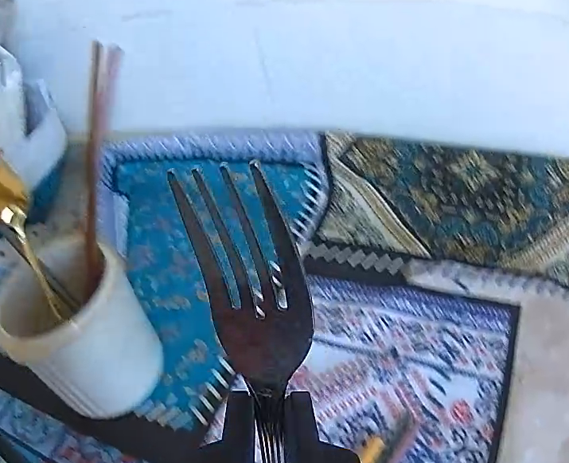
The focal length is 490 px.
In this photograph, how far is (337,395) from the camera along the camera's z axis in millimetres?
285

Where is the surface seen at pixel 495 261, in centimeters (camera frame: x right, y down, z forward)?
(15.6, 1.9, 34.0)

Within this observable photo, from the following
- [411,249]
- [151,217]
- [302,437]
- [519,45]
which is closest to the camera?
[302,437]

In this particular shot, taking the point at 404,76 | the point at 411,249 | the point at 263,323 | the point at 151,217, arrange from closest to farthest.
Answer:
the point at 263,323 → the point at 404,76 → the point at 411,249 → the point at 151,217

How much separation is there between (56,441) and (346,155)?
0.992ft

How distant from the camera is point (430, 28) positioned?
302 millimetres

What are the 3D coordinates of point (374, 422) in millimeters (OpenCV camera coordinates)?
(54, 111, 270)

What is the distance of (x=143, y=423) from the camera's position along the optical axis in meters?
0.29

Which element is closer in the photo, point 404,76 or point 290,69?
point 404,76

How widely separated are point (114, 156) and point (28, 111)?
0.10 meters

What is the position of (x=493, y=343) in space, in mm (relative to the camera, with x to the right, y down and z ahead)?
(136, 70, 293)

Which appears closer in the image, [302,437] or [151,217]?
[302,437]

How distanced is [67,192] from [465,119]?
38.7cm

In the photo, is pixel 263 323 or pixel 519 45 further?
pixel 519 45

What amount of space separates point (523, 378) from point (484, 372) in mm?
26

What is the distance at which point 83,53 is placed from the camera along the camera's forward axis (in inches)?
16.96

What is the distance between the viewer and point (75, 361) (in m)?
0.25

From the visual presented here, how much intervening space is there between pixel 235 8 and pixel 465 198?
8.90 inches

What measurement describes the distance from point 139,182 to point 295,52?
0.22 m

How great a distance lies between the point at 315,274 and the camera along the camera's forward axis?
0.36 metres

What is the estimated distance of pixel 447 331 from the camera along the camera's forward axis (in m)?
0.31

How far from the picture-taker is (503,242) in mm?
352

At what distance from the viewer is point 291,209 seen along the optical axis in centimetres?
41.8
